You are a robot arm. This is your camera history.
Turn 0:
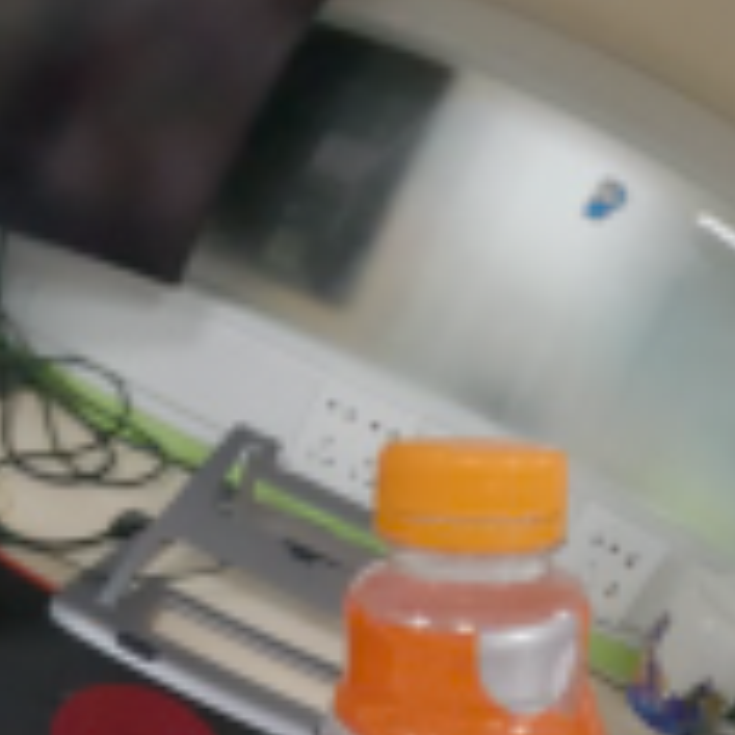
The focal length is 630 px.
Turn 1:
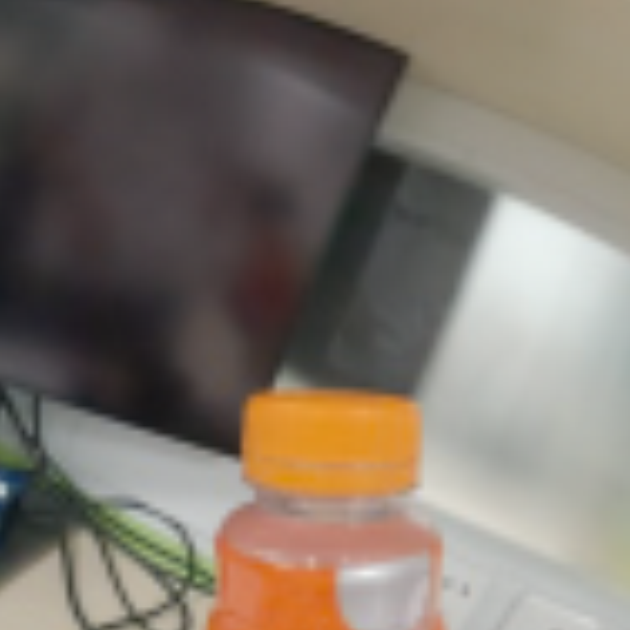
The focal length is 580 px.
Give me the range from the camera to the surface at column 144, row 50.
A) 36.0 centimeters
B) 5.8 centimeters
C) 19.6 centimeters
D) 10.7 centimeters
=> A
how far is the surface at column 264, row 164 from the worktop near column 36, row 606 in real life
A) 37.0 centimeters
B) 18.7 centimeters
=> A
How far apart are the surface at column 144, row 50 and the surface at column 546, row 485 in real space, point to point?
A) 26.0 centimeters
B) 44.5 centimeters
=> B
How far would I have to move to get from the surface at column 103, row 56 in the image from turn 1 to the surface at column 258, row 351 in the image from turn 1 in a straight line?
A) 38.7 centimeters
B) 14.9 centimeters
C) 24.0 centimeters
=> C
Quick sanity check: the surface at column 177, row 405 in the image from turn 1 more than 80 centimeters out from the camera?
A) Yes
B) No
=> B
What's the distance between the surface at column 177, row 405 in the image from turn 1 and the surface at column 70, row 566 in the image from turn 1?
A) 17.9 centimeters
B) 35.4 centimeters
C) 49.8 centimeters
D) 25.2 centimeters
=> A
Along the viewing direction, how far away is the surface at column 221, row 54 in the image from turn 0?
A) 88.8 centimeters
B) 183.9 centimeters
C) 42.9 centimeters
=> C
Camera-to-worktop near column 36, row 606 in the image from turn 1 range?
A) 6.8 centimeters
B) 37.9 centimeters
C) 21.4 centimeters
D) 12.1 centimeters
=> B
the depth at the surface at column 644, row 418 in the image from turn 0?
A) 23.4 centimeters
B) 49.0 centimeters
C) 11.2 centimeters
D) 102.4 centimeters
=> B
